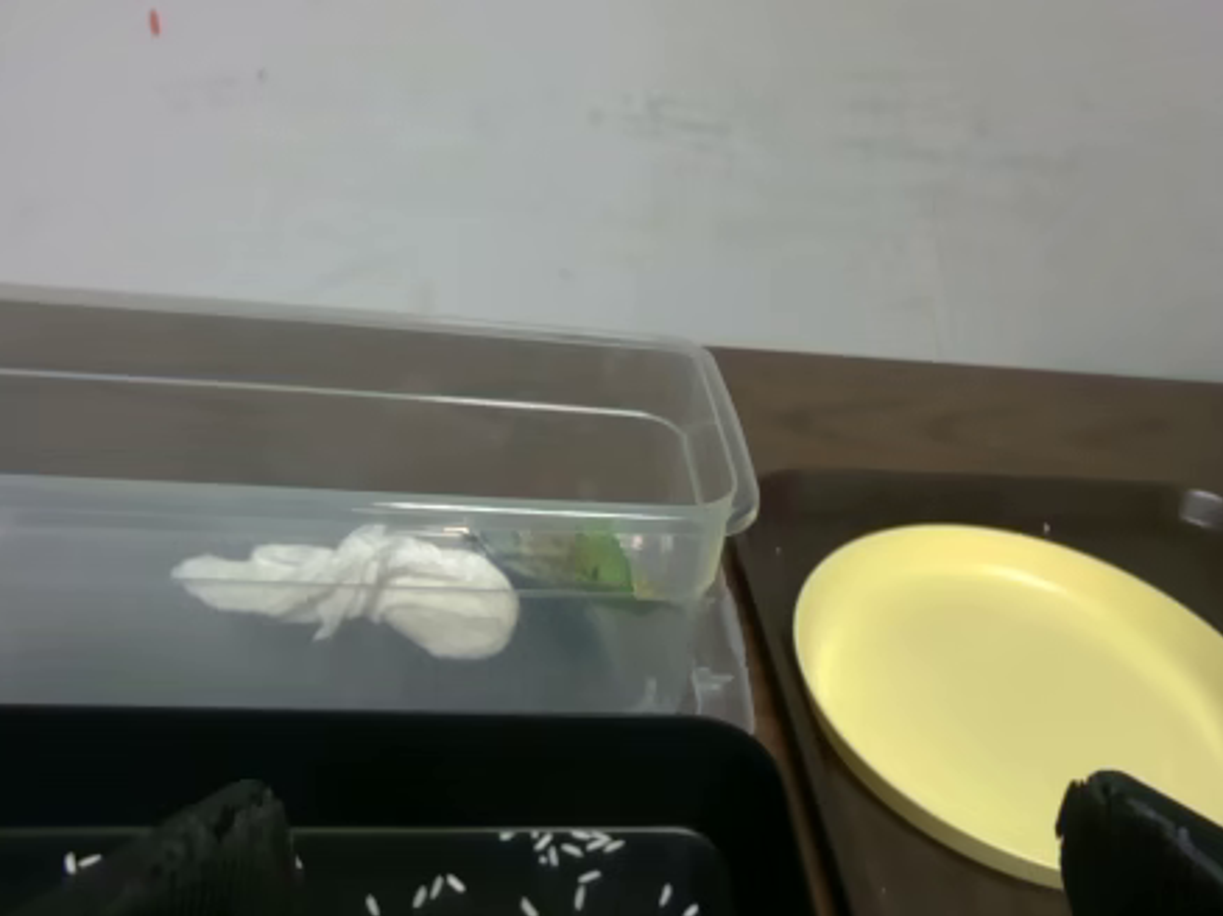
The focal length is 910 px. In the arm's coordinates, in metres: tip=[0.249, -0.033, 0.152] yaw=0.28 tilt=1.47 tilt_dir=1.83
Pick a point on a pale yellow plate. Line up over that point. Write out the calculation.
Pale yellow plate: at (1014, 671)
Where the gripper would land: below the picture
Gap right in the picture ~ 0.163 m
Gap up in the picture ~ 0.211 m
Picture right, in the arm's axes = (cos(yaw), sin(yaw)) = (cos(0.28), sin(0.28)) = (0.961, 0.276)
Picture up, in the arm's axes = (-sin(yaw), cos(yaw)) = (-0.276, 0.961)
Move = gap right * picture right + gap up * picture up = 0.163 * (0.961, 0.276) + 0.211 * (-0.276, 0.961) = (0.098, 0.248) m
Goal = tip + move = (0.249, -0.033) + (0.098, 0.248) = (0.347, 0.215) m
Length of the move = sqrt(0.098**2 + 0.248**2) = 0.267 m
Lined up already (within 0.02 m)? 0.267 >= 0.02, so no
